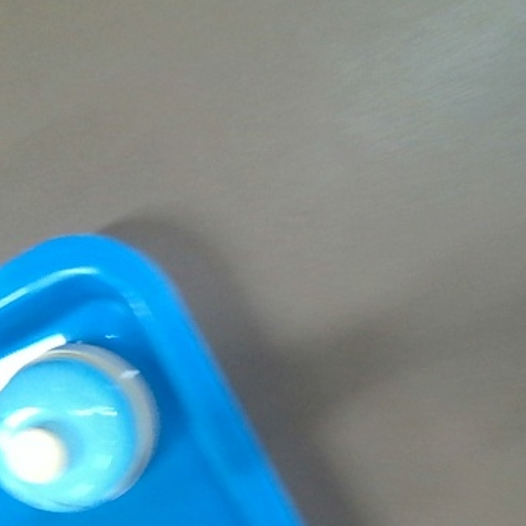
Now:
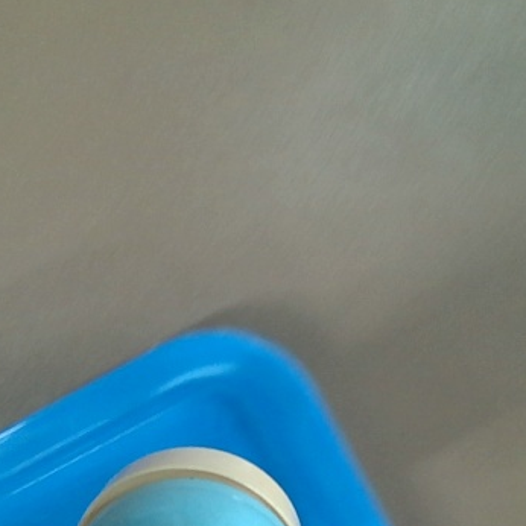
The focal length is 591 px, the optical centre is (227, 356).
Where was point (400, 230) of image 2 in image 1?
[276, 149]
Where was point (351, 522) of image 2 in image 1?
[204, 427]
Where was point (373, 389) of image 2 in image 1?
[252, 309]
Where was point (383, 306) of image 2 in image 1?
[261, 226]
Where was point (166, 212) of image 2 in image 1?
[55, 135]
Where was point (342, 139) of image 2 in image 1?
[218, 59]
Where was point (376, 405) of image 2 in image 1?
[256, 324]
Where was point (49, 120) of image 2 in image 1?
out of view
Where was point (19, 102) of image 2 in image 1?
out of view
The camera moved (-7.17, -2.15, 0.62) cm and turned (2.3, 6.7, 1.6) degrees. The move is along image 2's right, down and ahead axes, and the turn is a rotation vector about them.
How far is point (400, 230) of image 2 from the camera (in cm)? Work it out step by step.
In image 1: (276, 149)
Lens distortion: small
Without the rotation = (276, 149) rotated by (-2.3, -6.7, -1.6) degrees = (201, 175)
Shift in x = 201 - 400 = -199 px
Pixels from centre = 201 - 227 = -26 px
Depth = (focal length × move right - pixels from centre × move ahead) / shift = (591 × (-7.17) - (-26) × 0.62) / (-199) = (-4237.47 - (-16.12)) / (-199) = -4221.35 / (-199) = 21.2 cm
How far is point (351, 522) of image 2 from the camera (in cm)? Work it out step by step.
In image 1: (204, 427)
Lens distortion: small
Without the rotation = (204, 427) rotated by (-2.3, -6.7, -1.6) degrees = (136, 454)
Shift in x = 136 - 351 = -215 px
Pixels from centre = 136 - 227 = -91 px
Depth = (focal length × move right - pixels from centre × move ahead) / shift = (591 × (-7.17) - (-91) × 0.62) / (-215) = (-4237.47 - (-56.42)) / (-215) = -4181.05 / (-215) = 19.4 cm
